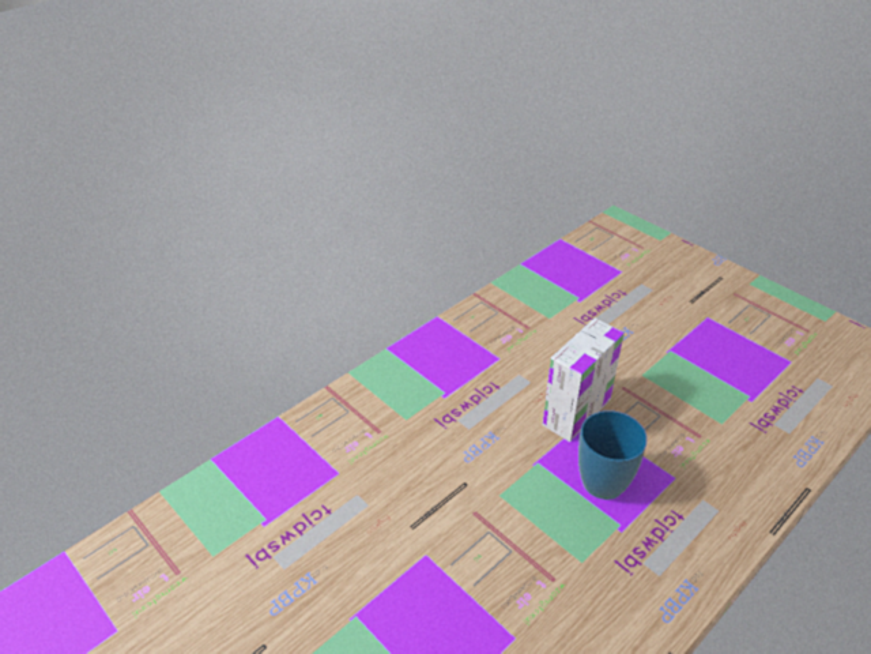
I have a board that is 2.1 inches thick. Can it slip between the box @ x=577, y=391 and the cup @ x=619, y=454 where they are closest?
No.
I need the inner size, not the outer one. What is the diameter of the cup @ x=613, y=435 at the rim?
2.6 inches.
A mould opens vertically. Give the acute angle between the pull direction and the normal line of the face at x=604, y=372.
90 degrees.
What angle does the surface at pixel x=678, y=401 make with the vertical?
90 degrees.
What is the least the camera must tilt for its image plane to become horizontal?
48 degrees.
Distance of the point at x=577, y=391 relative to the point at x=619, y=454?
3.4 inches.
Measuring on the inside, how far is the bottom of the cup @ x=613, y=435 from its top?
3.0 inches.
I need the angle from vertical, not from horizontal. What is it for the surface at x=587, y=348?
90 degrees.
